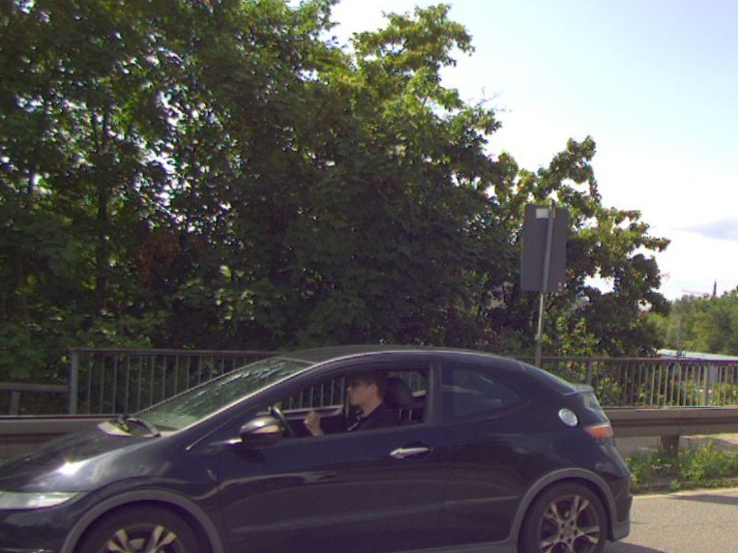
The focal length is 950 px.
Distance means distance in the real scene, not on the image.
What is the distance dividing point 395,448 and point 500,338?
10.0 m

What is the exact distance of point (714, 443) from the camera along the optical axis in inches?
483

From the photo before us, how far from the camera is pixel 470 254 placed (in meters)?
13.2

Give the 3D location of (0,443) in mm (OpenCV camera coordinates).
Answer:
(-2930, 1294, 7873)

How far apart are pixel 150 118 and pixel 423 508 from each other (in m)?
10.9

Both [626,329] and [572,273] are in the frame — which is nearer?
[626,329]

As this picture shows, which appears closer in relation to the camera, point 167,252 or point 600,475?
point 600,475

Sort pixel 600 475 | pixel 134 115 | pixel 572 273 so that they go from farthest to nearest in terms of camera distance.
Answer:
pixel 572 273, pixel 134 115, pixel 600 475

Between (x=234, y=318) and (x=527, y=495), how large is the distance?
338 inches

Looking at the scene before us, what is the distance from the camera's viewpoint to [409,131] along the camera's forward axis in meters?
12.0

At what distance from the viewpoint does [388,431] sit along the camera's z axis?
5818 millimetres

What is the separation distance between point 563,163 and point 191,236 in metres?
7.14

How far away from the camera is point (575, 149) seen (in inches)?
730

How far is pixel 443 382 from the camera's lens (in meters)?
6.25

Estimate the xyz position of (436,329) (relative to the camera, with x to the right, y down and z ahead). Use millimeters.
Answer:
(1306, 964, 17940)

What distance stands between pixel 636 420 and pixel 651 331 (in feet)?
41.3

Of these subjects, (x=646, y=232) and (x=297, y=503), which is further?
(x=646, y=232)

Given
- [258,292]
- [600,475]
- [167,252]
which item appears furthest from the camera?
[167,252]

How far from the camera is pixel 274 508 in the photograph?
18.2 feet

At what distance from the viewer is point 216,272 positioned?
1324 cm

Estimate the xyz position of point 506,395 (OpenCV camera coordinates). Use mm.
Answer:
(892, 738, 6049)

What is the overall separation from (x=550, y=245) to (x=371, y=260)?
12.1 ft

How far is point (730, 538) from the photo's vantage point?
7.06 metres
